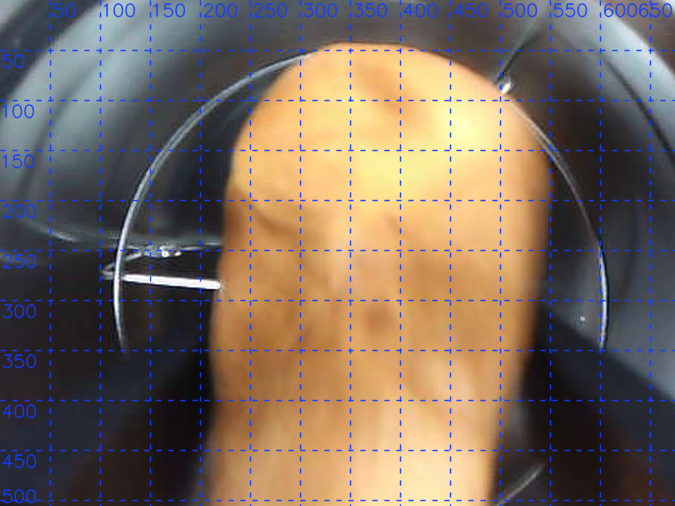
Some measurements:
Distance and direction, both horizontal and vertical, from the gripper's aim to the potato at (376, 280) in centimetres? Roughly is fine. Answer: 0 cm right; 3 cm up
